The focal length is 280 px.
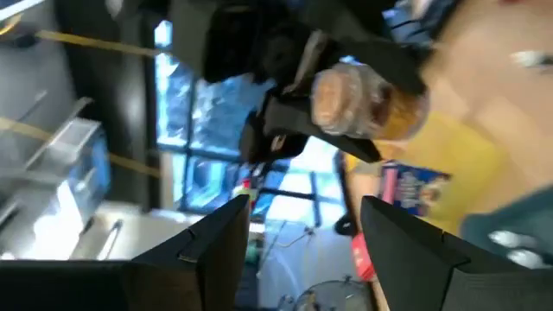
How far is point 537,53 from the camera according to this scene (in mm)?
338

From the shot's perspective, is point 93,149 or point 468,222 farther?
point 93,149

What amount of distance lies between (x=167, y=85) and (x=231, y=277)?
366.2 cm

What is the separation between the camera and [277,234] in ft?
14.746

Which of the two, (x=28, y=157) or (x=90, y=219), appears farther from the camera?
(x=90, y=219)

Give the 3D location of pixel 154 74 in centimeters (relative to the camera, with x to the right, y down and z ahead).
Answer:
(-146.6, -98.1, 326.5)

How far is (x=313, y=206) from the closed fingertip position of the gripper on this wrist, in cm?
334.2

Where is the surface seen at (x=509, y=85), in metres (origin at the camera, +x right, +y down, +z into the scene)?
(0.328, -0.104, 0.393)

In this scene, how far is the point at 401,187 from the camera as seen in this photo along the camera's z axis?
41.7 centimetres

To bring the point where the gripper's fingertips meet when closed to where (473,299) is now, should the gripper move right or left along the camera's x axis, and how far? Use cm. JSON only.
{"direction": "right", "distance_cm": 2.6}

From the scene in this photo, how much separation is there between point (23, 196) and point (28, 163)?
14.34 inches

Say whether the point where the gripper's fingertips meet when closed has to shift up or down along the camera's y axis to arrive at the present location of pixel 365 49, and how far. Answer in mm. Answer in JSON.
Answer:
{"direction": "up", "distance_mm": 76}

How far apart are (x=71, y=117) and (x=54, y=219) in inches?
48.46

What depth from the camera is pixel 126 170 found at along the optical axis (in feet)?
12.980

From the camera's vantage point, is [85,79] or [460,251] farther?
[85,79]

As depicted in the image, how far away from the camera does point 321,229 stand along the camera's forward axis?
3033mm

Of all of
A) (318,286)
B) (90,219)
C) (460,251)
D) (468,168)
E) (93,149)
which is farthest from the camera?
(90,219)

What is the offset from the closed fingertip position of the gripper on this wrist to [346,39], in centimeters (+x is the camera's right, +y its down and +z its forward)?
(2.7, -8.3, 4.1)

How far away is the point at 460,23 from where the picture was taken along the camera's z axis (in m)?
0.503

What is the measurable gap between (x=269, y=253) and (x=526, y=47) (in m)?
4.833

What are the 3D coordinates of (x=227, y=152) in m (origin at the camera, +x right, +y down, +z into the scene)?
(-0.726, -0.081, 3.956)

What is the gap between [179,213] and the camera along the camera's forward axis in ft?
14.498

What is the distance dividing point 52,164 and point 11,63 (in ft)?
3.519

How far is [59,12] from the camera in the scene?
285.2cm

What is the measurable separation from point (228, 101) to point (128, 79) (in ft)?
3.883

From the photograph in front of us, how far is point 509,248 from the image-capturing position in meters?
0.346

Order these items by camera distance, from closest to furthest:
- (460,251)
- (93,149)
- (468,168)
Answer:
(460,251) < (468,168) < (93,149)
